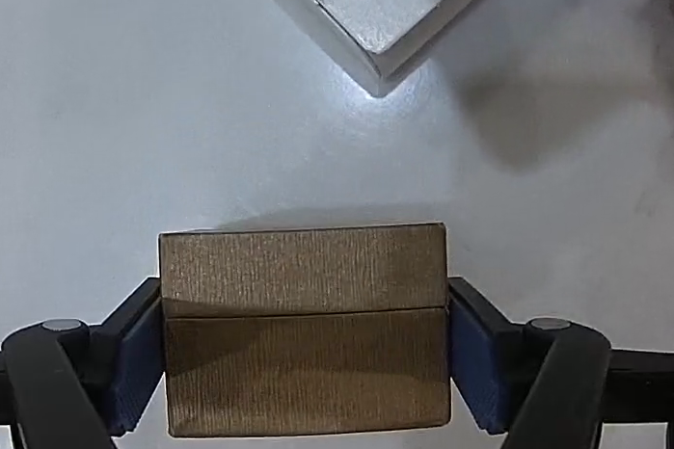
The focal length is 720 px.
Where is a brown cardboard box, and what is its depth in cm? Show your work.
Location: (291, 332)
Edge pixels: (165, 336), (446, 326)
Apparent size = √((446 - 165)² + (336 - 326)²) = 281 px
Real size ≈ 5.0 cm
Distance from the camera = focal length · real size / apparent size = 720 · 5.0 / 281 = 12.8 cm
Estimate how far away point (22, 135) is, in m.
0.201
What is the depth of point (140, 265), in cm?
19.3
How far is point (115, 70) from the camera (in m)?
0.201
